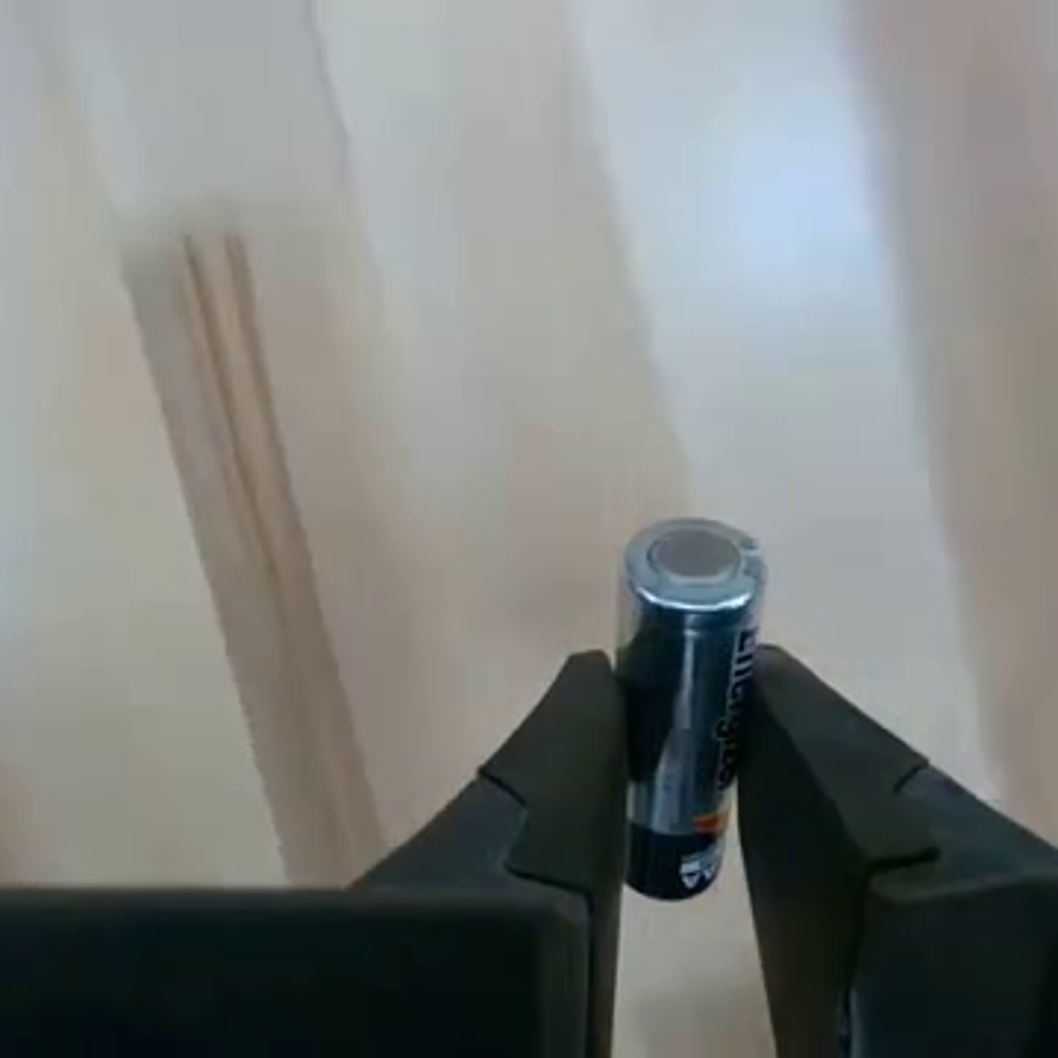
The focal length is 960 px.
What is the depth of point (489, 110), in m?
0.155
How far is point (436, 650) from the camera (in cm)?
16.8
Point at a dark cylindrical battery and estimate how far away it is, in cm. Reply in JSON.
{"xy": [686, 700], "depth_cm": 9.2}
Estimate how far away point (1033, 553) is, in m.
0.161
